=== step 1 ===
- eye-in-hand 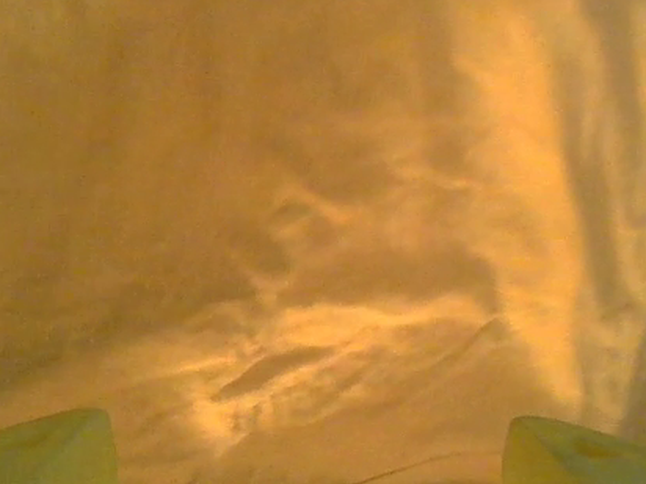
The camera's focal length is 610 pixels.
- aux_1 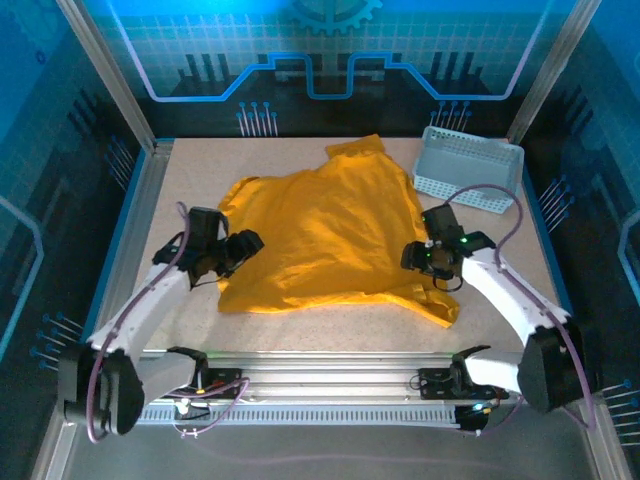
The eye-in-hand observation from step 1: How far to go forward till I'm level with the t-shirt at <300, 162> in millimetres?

145 millimetres

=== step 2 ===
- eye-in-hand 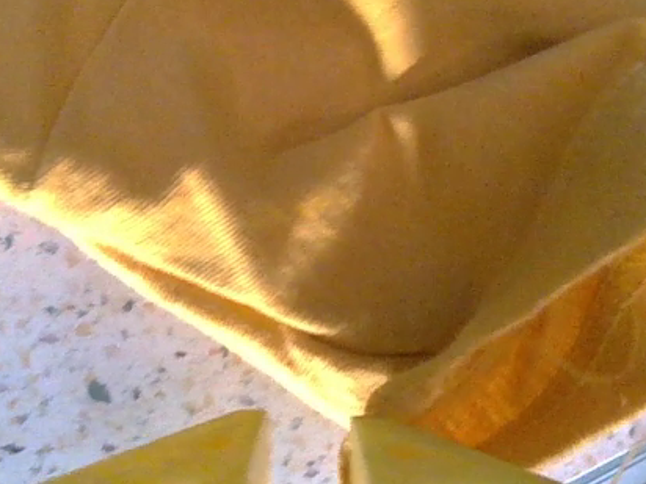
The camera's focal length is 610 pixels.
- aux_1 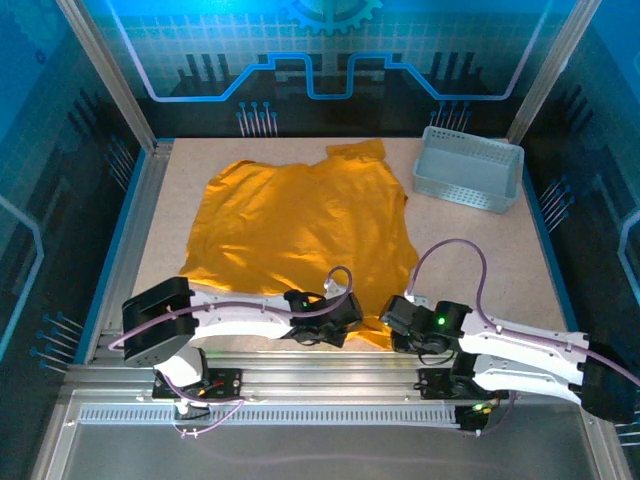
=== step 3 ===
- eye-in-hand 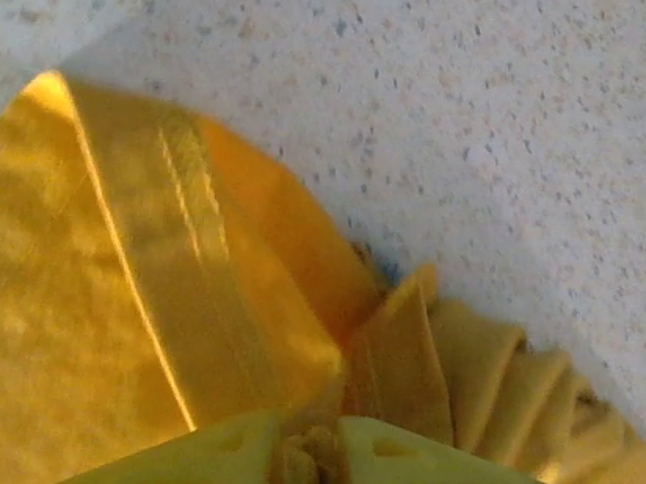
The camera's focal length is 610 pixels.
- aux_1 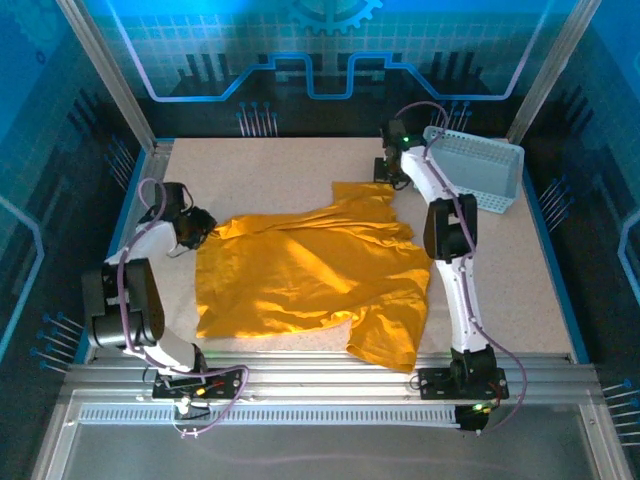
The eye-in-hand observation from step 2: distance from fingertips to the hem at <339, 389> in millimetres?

16 millimetres

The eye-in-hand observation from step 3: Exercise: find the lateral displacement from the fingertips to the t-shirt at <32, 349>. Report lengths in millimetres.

62 millimetres left

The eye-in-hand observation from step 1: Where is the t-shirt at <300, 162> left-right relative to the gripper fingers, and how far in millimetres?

4 millimetres left

